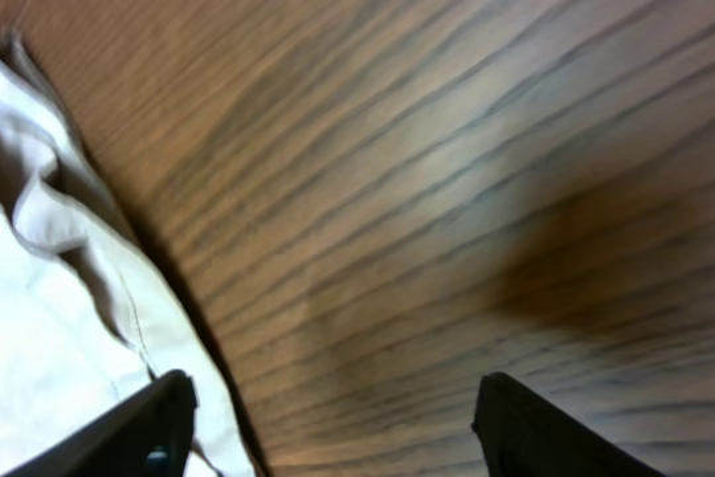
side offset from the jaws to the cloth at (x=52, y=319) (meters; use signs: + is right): -0.121
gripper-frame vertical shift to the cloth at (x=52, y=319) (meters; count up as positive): -0.036
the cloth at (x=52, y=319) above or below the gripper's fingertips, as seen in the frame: above
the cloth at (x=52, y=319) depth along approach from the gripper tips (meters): 0.077
